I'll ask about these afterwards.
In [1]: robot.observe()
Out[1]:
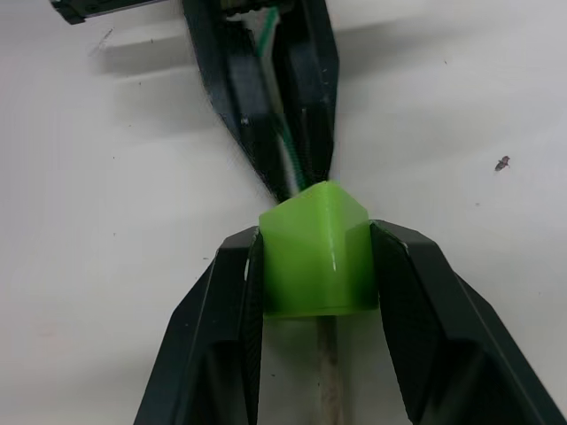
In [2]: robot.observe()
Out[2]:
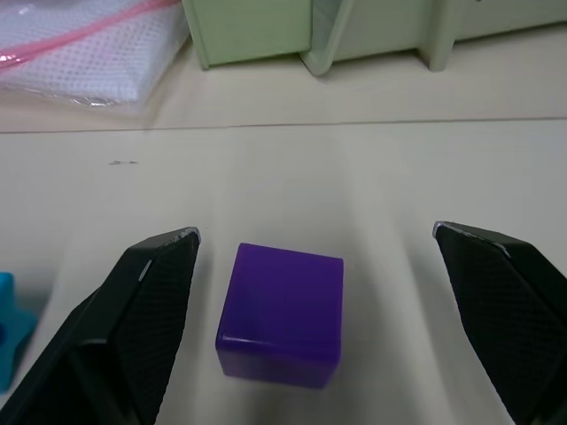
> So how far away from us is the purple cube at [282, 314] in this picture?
3.4 inches.
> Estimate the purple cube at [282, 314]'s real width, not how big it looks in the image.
1.2 inches.
